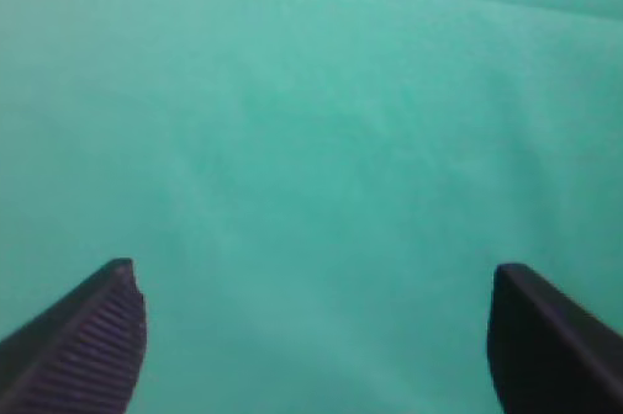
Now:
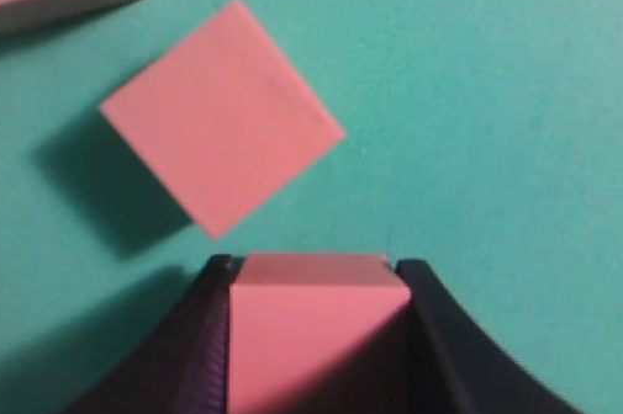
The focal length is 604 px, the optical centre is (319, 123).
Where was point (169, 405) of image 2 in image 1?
on the gripper
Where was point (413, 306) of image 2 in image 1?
on the gripper
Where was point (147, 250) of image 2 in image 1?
out of view
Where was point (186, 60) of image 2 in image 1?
out of view
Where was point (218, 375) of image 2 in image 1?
on the gripper
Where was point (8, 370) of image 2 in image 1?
out of view
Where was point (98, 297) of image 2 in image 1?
out of view
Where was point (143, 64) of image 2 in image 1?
out of view
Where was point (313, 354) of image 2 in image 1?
out of view
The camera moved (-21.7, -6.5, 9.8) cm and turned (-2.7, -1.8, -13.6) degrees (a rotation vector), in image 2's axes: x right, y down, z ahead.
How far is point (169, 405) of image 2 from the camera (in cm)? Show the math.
Same point in image 1: it moves with the camera, so can't triangulate
Estimated depth: about 7.2 cm
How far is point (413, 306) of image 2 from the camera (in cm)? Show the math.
Same point in image 1: it moves with the camera, so can't triangulate
Estimated depth: about 10.1 cm
